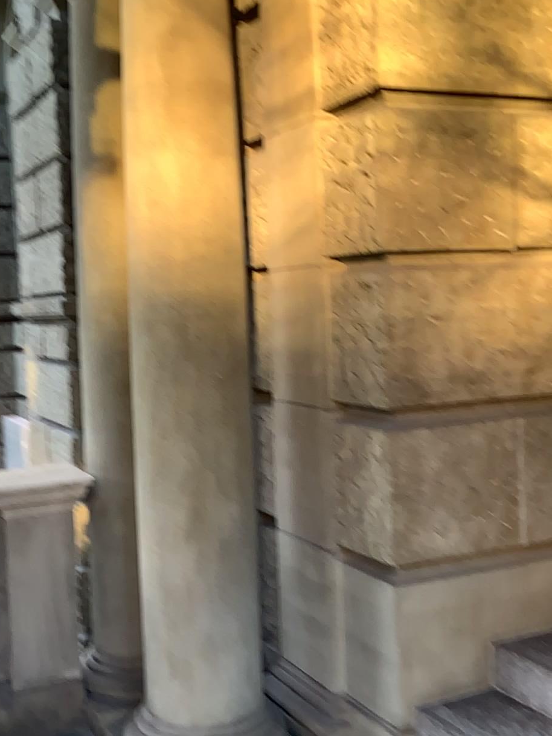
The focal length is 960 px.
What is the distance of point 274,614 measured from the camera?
12.2 feet

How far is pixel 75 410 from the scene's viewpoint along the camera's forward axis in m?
3.82

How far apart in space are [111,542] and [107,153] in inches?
60.7

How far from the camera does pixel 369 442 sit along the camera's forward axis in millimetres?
3100

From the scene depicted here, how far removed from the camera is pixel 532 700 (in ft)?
9.95

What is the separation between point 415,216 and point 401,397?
1.93ft

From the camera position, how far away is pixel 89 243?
3804mm

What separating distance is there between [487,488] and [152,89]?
1743mm

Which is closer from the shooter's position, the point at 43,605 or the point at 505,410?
the point at 505,410

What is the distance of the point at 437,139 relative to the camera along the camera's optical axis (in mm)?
3140

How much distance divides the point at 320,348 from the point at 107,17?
5.06 feet

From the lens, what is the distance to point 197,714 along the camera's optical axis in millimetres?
3251

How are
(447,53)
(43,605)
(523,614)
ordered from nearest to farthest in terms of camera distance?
(447,53) < (523,614) < (43,605)

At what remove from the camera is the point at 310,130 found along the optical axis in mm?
3326

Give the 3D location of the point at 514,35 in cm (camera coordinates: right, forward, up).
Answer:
(81, 327, 113)

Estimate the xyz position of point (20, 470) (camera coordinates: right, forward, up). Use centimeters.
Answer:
(-100, 375, -40)

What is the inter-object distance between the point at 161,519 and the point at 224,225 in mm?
1011

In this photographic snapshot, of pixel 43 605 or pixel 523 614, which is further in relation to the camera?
pixel 43 605

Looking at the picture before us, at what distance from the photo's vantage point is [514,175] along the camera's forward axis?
330 centimetres

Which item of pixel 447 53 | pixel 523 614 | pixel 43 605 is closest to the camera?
pixel 447 53

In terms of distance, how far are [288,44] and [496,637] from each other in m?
2.20

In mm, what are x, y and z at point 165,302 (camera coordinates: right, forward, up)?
(-362, 3143, 216)
